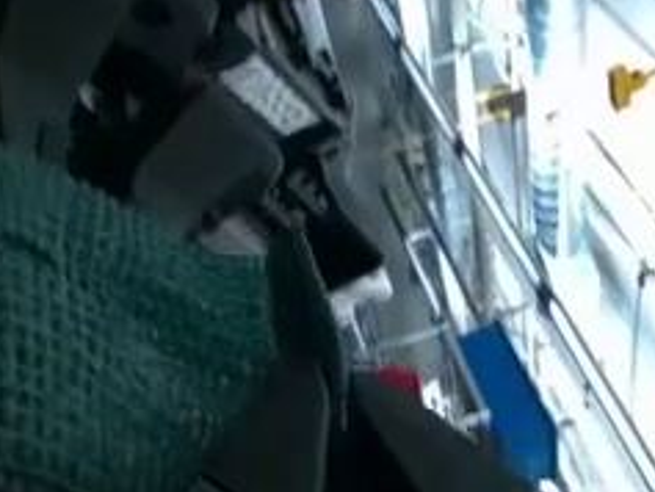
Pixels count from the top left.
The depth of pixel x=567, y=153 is 15.5 feet.
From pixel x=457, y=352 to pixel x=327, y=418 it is 10.9 feet.
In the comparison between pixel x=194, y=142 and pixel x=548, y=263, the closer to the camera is pixel x=194, y=142.
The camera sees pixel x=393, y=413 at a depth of 0.3 feet.
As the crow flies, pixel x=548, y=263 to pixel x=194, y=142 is 16.0 feet.
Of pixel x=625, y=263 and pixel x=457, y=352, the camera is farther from pixel x=625, y=263.
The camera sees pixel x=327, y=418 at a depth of 0.3 feet.
